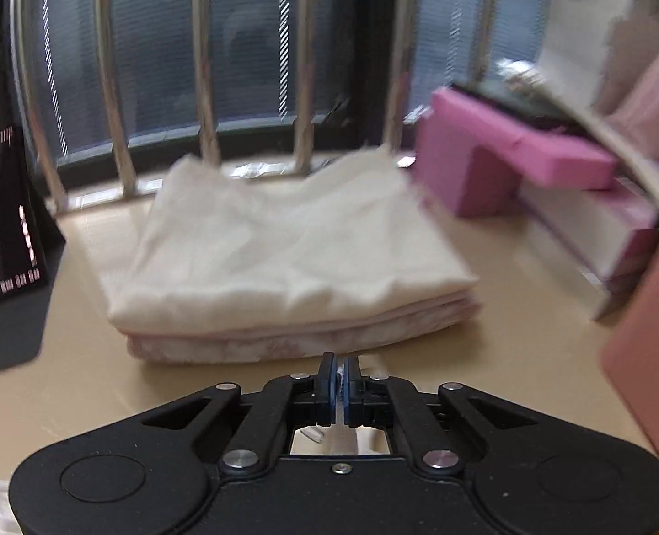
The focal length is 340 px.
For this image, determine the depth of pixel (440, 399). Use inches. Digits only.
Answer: 3.5
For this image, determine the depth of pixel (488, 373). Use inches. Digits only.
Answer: 9.0
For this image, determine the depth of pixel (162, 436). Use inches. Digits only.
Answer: 2.4
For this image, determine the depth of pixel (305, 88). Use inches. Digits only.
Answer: 15.7
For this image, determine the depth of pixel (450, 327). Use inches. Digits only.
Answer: 10.4
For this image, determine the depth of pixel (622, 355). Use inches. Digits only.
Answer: 7.8
